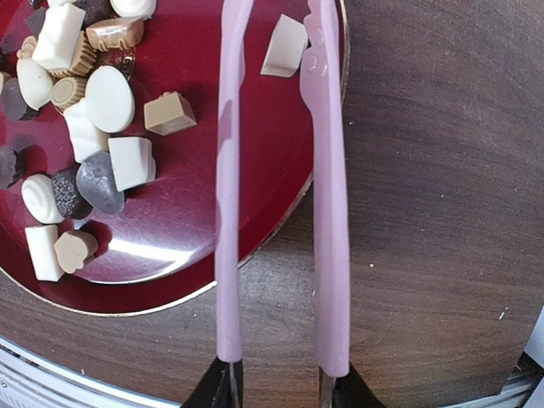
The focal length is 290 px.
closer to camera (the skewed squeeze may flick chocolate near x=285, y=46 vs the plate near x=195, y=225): skewed squeeze may flick chocolate
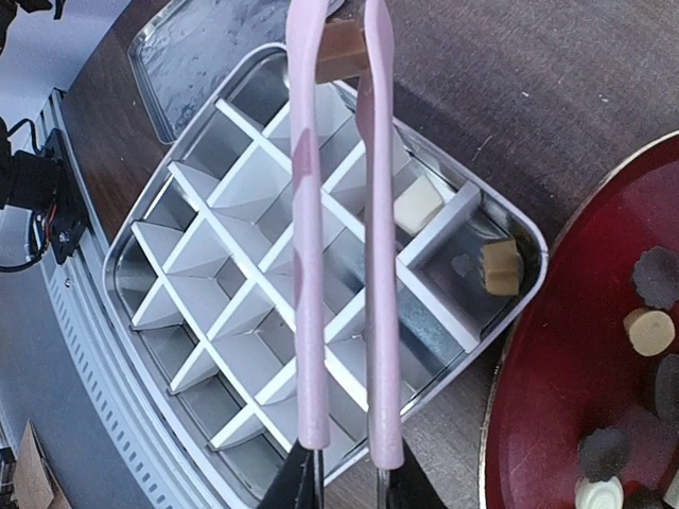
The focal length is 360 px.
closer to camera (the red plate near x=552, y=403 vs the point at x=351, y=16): red plate near x=552, y=403
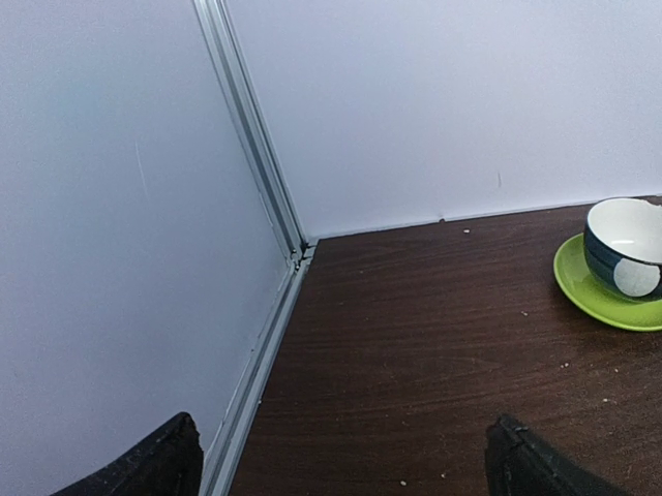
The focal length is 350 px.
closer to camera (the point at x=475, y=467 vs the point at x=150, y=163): point at x=475, y=467
